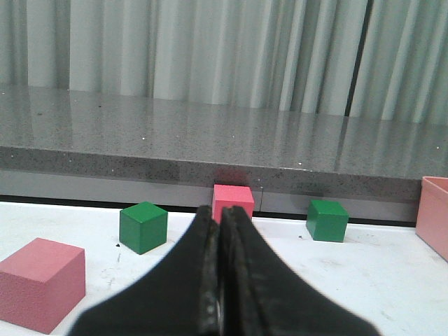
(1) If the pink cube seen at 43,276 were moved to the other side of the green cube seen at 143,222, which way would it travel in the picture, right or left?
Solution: right
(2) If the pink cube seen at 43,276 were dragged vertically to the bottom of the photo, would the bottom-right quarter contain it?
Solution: no
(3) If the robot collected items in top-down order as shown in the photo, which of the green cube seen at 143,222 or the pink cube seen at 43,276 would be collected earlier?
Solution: the green cube
